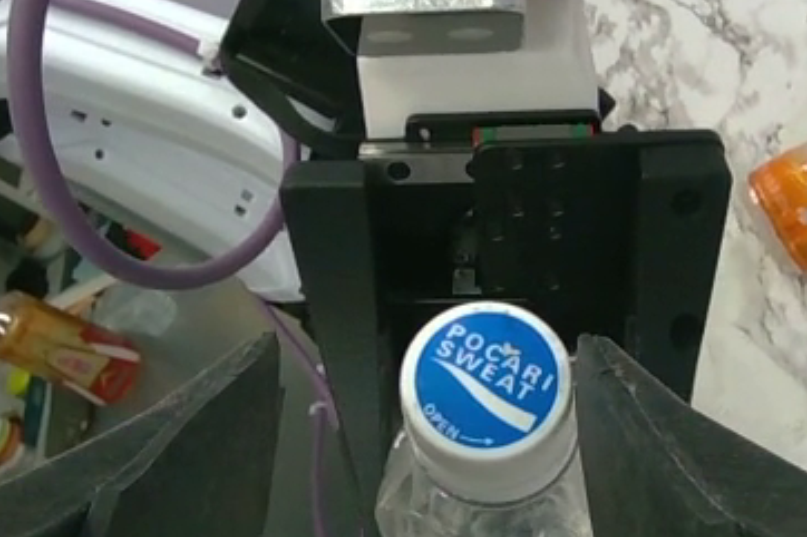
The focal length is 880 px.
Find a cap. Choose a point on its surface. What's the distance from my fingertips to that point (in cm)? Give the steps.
Where the fingertips would meet: at (425, 355), depth ≈ 14.9 cm
Cap: at (484, 379), depth ≈ 14.7 cm
Ahead = object depth - fingertip depth = 14.7 - 14.9 = -0.2 cm
Right of the fingertips ≈ 1.0 cm
Down from the fingertips ≈ 0.4 cm
Total distance = √(ahead² + right² + down²) = √((-0.2)² + 1.0² + 0.4²) = 1.1 cm
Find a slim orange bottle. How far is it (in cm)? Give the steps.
Location: (23, 333)
Edges: (30, 371), (57, 310)
Span in the image = √((57 - 30)² + (371 - 310)²) = 67 px
Real span ≈ 6.4 cm
Depth = focal length × real span / span in the image = 880 × 6.4 / 67 = 84.1 cm
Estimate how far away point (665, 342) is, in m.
0.21
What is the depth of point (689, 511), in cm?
7.6
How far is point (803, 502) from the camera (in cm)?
7.5
